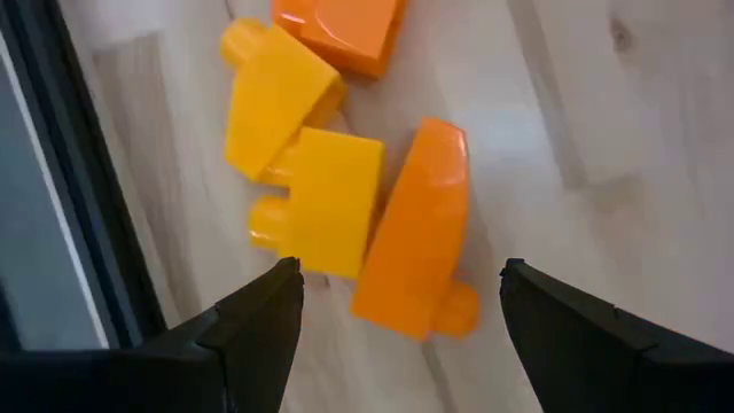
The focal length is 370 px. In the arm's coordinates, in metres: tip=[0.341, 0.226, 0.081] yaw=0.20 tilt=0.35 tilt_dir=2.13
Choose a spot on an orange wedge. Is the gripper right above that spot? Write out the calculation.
Orange wedge: at (419, 243)
Where the gripper would land: (409, 250)
Error right in the picture ≈ 0.005 m
Error up in the picture ≈ 0.002 m
Picture right, in the arm's axes = (cos(yaw), sin(yaw)) = (cos(0.20), sin(0.20)) = (0.980, 0.199)
Picture up, in the arm's axes = (-sin(yaw), cos(yaw)) = (-0.199, 0.980)
Move = error right · picture right + error up · picture up = 0.005 · (0.980, 0.199) + 0.002 · (-0.199, 0.980) = (0.005, 0.003) m
Target = tip + move = (0.341, 0.226) + (0.005, 0.003) = (0.346, 0.229) m
Length of the move = √(0.005² + 0.003²) = 0.006 m
Lined up (within 0.02 m)? 0.006 < 0.02, so yes
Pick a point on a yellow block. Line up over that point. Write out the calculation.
Yellow block: at (325, 203)
Where the gripper would land: (409, 250)
Error right in the picture ≈ -0.037 m
Error up in the picture ≈ 0.021 m
Picture right, in the arm's axes = (cos(yaw), sin(yaw)) = (cos(0.20), sin(0.20)) = (0.980, 0.199)
Picture up, in the arm's axes = (-sin(yaw), cos(yaw)) = (-0.199, 0.980)
Move = error right · picture right + error up · picture up = -0.037 · (0.980, 0.199) + 0.021 · (-0.199, 0.980) = (-0.040, 0.013) m
Target = tip + move = (0.341, 0.226) + (-0.040, 0.013) = (0.301, 0.239) m
Length of the move = √((-0.040)² + 0.013²) = 0.042 m
Lined up before the move (within 0.02 m)? 0.042 ≥ 0.02, so no
